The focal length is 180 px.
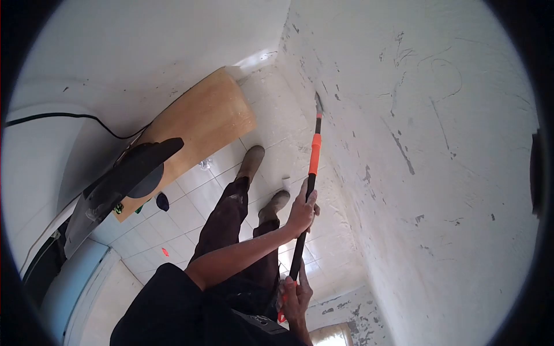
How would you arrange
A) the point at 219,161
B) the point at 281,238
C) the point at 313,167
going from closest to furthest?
1. the point at 281,238
2. the point at 313,167
3. the point at 219,161

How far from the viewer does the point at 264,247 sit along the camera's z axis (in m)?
0.386

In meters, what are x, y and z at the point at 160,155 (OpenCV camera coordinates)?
(-0.389, -0.063, 0.521)

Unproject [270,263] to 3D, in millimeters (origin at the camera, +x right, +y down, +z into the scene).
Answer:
(-13, 359, 647)

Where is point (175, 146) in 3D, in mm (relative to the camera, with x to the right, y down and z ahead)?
(-378, -103, 606)

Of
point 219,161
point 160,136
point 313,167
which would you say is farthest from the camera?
point 219,161

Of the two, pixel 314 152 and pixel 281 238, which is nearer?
pixel 281 238

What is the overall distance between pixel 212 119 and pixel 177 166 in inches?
11.55

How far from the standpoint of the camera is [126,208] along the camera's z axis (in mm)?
808

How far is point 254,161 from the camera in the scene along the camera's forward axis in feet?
3.696

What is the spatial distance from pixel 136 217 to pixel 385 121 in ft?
6.369

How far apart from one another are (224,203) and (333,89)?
581 mm

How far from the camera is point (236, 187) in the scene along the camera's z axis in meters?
0.877

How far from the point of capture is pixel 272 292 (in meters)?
0.462

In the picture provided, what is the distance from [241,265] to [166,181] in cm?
66.9

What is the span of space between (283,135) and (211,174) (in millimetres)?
561

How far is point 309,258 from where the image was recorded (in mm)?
1540

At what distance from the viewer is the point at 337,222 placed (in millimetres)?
1409

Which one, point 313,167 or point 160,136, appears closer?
point 313,167

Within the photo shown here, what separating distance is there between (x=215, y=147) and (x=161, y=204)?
95.9 cm

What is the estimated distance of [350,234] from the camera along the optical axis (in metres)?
1.461

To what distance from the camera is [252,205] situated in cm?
130.2
